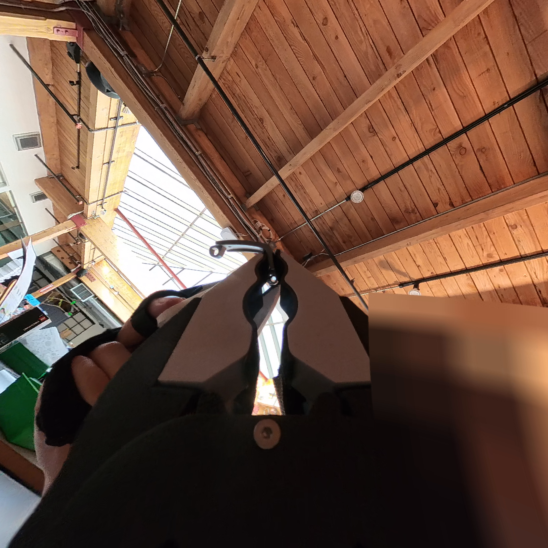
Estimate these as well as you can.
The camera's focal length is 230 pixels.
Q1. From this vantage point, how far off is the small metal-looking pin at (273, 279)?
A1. I'd say 13.7 centimeters.

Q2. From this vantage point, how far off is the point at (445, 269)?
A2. I'd say 241.9 centimeters.

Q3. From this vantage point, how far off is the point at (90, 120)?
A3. I'd say 355.4 centimeters.

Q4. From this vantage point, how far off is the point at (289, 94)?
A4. I'd say 224.0 centimeters.

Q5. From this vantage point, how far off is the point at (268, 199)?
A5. I'd say 307.7 centimeters.

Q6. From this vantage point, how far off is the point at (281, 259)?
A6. I'd say 12.1 centimeters.

